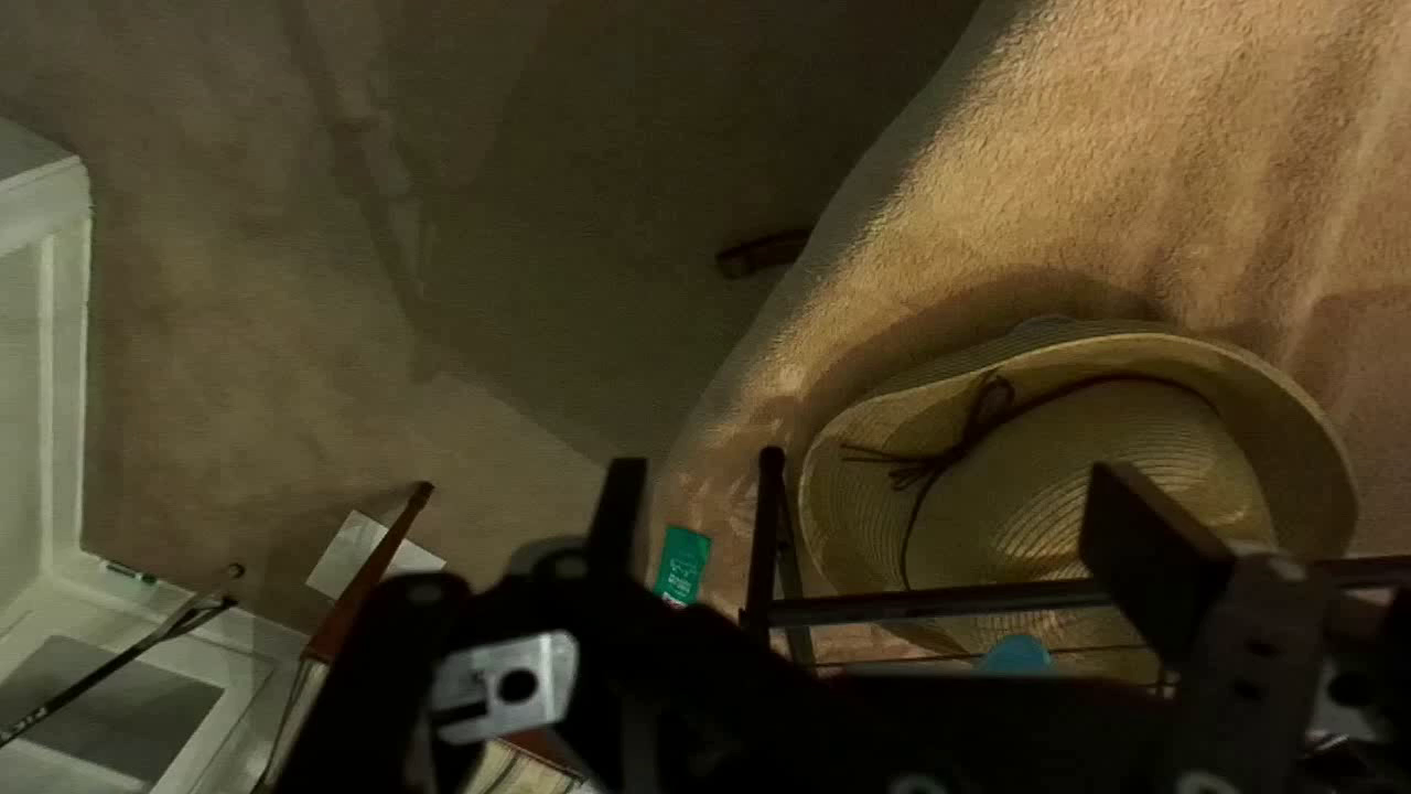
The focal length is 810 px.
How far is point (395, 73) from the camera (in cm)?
117.5
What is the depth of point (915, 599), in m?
0.41
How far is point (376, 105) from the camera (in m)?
1.21
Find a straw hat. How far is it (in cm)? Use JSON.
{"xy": [943, 483], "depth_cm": 47.6}
